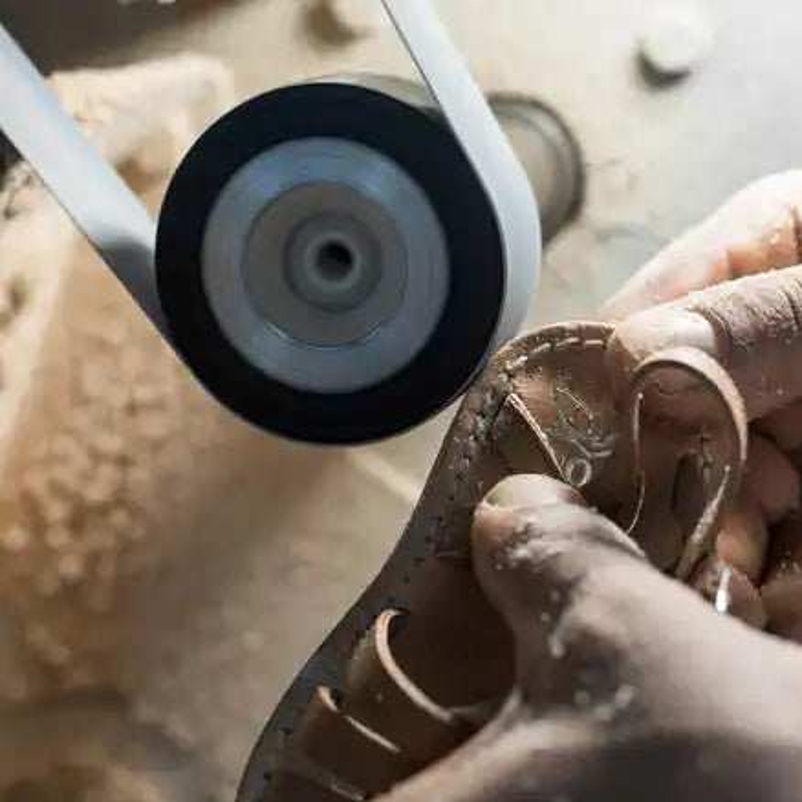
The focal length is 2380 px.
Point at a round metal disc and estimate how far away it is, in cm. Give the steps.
Location: (325, 264)
Edge pixels: (266, 151), (385, 378)
Span in the image = √((385 - 266)² + (378 - 151)²) = 256 px
True span ≈ 5.0 cm
Depth = focal length · true span / span in the image = 2380 · 5.0 / 256 = 46.5 cm
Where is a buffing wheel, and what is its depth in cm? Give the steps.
Location: (332, 262)
Edge pixels: (306, 83), (354, 442)
Span in the image = √((354 - 306)² + (442 - 83)²) = 362 px
True span ≈ 7.1 cm
Depth = focal length · true span / span in the image = 2380 · 7.1 / 362 = 46.7 cm
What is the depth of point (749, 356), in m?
0.45
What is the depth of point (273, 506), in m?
0.56
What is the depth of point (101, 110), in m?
0.55
